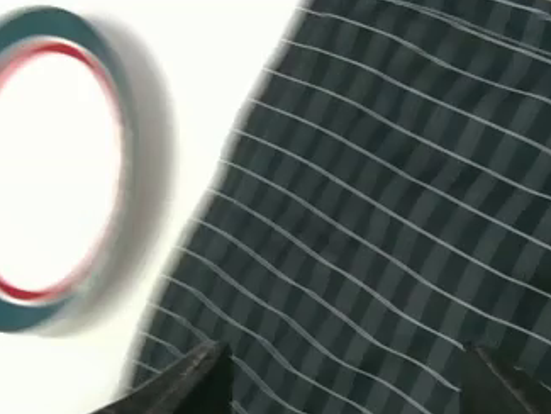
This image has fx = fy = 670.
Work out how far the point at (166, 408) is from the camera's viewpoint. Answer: Approximately 10.1cm.
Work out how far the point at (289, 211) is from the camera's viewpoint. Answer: Approximately 31.9cm.
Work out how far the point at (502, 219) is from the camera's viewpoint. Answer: Approximately 26.0cm.
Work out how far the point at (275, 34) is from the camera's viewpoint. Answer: Approximately 34.8cm.
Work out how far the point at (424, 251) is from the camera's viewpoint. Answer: Approximately 27.8cm.
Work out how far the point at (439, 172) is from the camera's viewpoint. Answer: Approximately 27.8cm.
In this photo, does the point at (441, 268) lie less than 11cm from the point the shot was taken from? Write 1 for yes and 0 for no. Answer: 0
